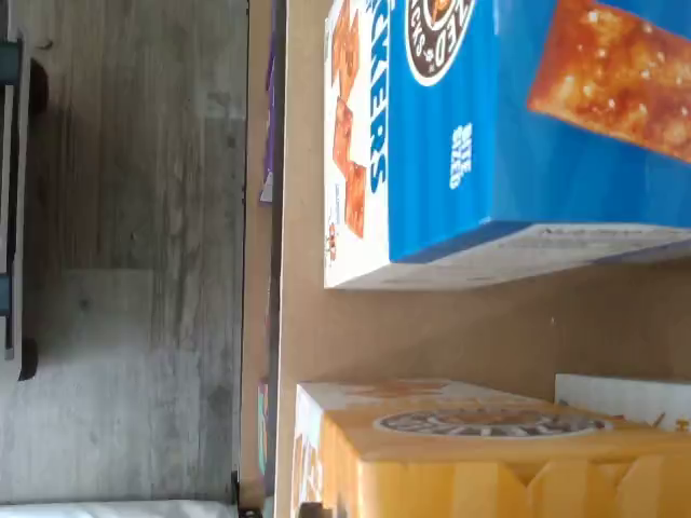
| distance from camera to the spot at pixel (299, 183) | 33cm |
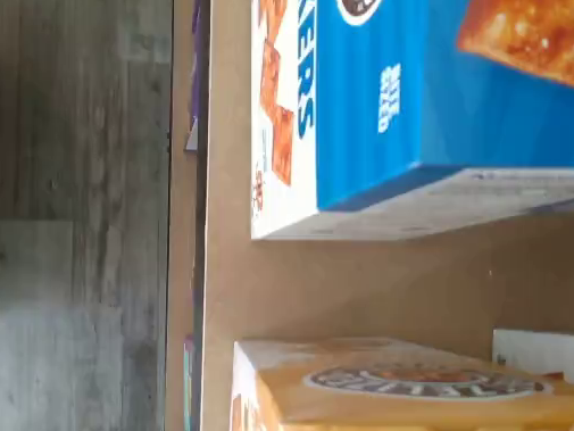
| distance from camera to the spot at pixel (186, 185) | 97cm |
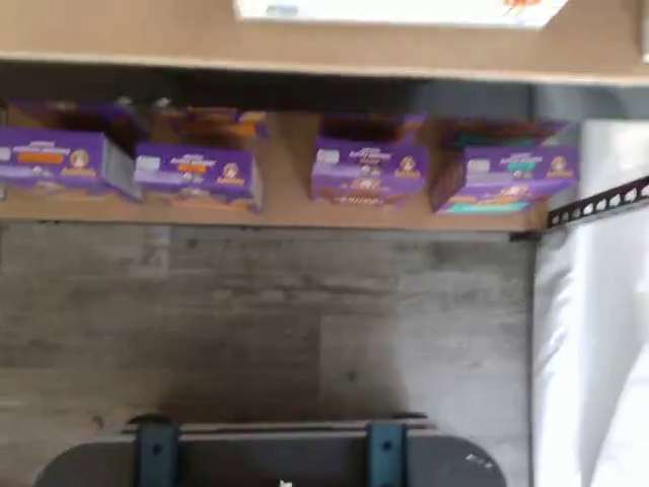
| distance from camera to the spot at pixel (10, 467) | 95cm |
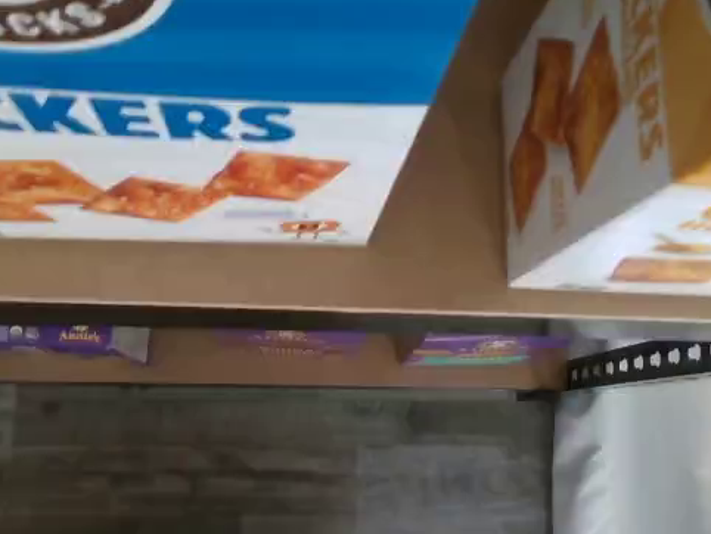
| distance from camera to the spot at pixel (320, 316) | 31cm |
